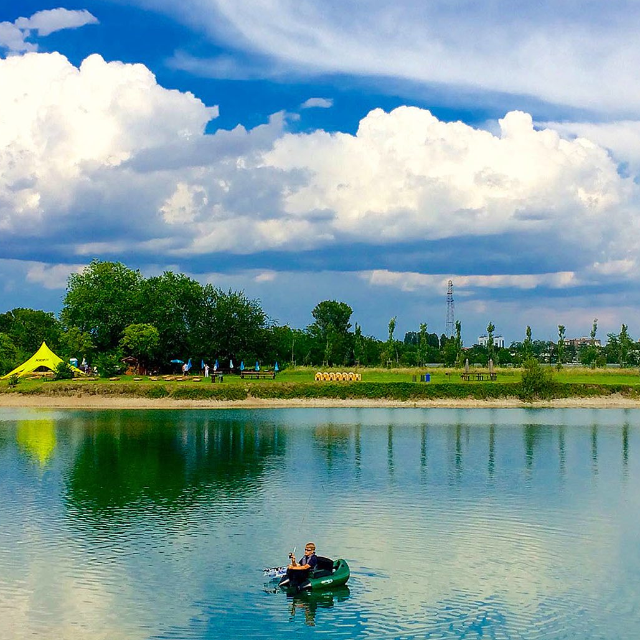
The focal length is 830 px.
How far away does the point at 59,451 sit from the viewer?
5907 cm

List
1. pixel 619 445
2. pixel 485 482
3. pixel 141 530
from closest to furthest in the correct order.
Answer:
pixel 141 530 → pixel 485 482 → pixel 619 445

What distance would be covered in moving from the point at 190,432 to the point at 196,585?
45075mm

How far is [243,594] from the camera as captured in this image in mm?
25808

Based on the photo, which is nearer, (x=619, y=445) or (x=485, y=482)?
(x=485, y=482)

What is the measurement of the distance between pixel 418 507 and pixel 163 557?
44.8 feet

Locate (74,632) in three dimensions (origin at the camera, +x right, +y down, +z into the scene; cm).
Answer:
(-679, 865, 2279)

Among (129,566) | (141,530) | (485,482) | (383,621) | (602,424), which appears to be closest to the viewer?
(383,621)

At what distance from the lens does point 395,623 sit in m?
23.5

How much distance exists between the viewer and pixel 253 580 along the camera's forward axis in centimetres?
2718

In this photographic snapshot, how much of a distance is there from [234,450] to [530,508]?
26.7 metres

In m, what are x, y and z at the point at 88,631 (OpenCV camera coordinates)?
(-6.41, 8.64, 22.84)

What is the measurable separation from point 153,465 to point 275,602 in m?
29.0

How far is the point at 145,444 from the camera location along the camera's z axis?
2481 inches

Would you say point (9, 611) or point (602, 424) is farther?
point (602, 424)

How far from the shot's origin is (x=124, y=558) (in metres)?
30.1

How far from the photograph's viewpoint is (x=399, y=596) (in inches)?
1015

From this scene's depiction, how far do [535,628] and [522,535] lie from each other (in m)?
10.3

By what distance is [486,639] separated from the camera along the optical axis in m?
22.5

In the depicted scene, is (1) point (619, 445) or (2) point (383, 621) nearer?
(2) point (383, 621)

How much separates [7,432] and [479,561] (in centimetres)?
5270

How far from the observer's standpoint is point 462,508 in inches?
1528

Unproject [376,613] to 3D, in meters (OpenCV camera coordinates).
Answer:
(1.66, 8.65, 24.32)
